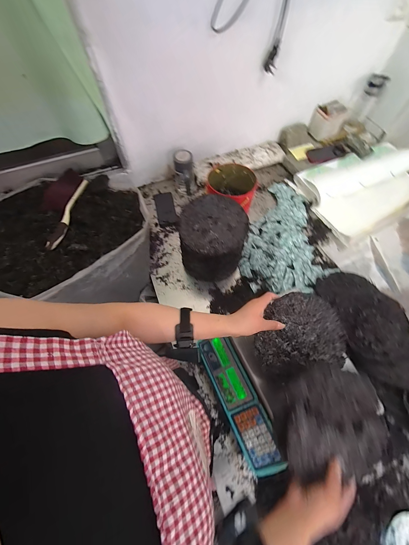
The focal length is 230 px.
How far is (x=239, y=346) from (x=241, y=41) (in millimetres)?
875

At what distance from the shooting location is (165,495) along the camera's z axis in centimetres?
20.9

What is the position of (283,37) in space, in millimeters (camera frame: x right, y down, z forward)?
(240, -716, 712)

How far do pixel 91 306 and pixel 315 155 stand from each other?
106.5 centimetres

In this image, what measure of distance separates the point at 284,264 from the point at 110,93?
770 mm

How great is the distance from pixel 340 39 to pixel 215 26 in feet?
1.58

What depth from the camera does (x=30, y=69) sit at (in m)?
0.57

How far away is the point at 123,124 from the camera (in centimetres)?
80.6

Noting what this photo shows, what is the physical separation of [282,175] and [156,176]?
543mm

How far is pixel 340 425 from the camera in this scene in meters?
0.41

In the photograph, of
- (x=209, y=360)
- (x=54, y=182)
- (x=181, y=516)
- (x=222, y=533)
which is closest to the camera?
(x=181, y=516)

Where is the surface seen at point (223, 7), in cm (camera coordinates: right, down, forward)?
(5.0, -68.4, 60.3)

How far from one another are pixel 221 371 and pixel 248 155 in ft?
2.88

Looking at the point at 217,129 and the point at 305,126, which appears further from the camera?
the point at 305,126

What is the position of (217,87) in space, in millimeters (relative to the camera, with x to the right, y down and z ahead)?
(42, -621, 784)

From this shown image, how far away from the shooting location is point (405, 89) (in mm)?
904

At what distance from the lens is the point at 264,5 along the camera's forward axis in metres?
0.64

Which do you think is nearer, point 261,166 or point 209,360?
point 209,360

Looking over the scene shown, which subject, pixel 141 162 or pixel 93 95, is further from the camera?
pixel 141 162

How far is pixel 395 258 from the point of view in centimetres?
88.9

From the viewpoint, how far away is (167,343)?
473mm

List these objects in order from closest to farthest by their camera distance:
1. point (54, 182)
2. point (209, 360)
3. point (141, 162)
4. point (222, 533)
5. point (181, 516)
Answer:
point (181, 516)
point (222, 533)
point (209, 360)
point (54, 182)
point (141, 162)

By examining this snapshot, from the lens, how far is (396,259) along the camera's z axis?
88.6cm
